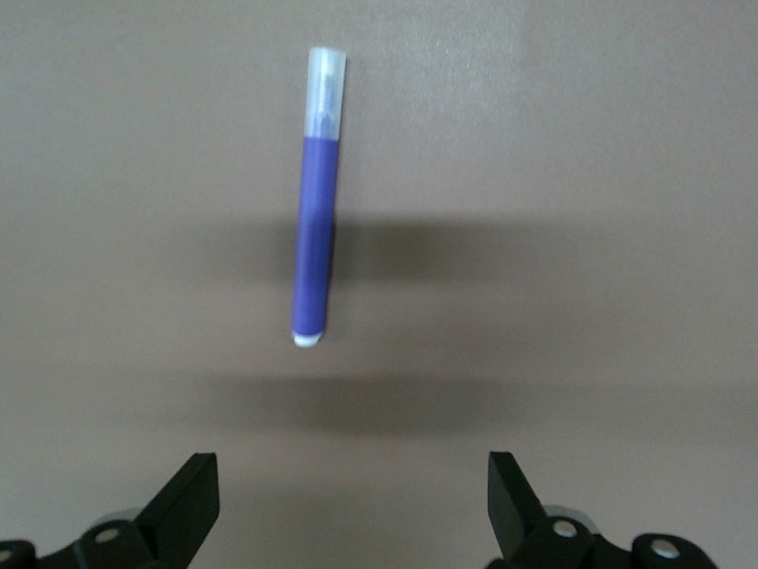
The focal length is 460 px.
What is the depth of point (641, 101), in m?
0.19
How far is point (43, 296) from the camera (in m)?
0.23
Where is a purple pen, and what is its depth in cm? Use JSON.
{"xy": [314, 237], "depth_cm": 20.8}
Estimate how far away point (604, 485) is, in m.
0.24
